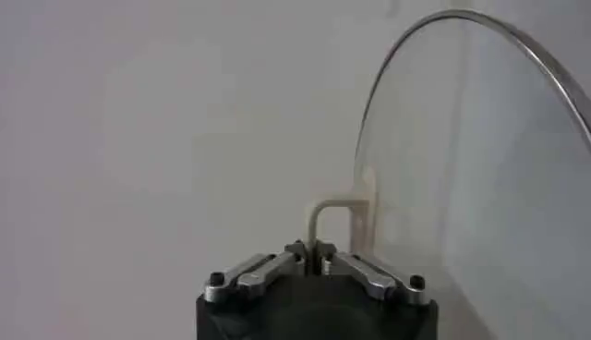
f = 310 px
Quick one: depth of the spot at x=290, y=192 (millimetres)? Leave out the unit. 620
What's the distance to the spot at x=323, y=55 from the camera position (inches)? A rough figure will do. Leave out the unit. 21
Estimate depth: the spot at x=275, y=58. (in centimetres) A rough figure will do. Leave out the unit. 56
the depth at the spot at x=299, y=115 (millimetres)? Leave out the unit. 578
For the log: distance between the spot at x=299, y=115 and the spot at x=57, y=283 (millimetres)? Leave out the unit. 747
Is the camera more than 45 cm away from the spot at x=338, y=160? Yep
